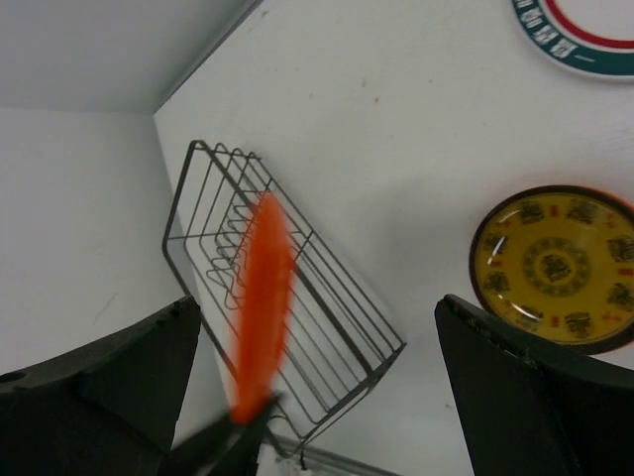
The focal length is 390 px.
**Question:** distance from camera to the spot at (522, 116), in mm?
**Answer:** 341 millimeters

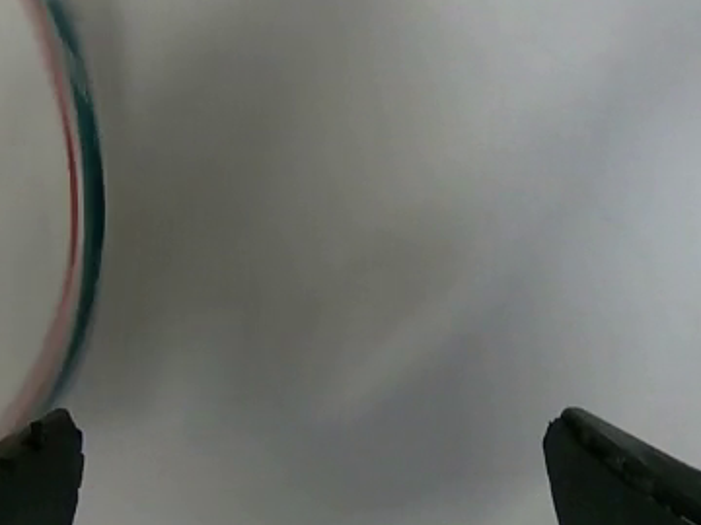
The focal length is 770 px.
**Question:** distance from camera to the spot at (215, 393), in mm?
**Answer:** 194 millimeters

